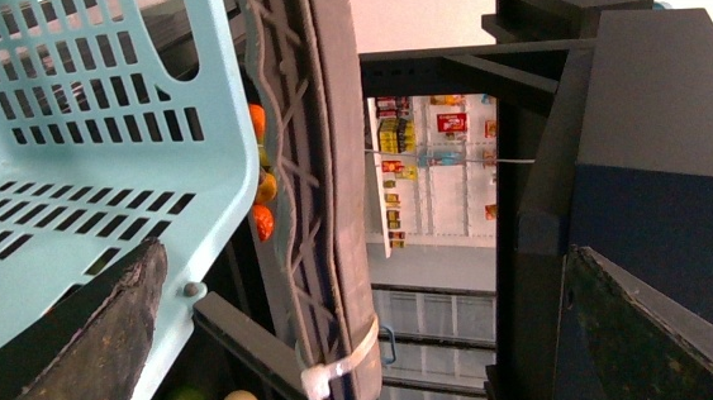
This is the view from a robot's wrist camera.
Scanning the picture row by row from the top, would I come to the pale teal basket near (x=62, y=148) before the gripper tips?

yes

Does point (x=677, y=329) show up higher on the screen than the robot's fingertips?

no

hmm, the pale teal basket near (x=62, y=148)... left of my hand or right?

left

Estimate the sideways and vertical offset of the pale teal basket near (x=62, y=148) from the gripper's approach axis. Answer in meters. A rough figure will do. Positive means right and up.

(-0.19, -0.11)

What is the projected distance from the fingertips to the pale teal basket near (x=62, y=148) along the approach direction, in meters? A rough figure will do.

0.23

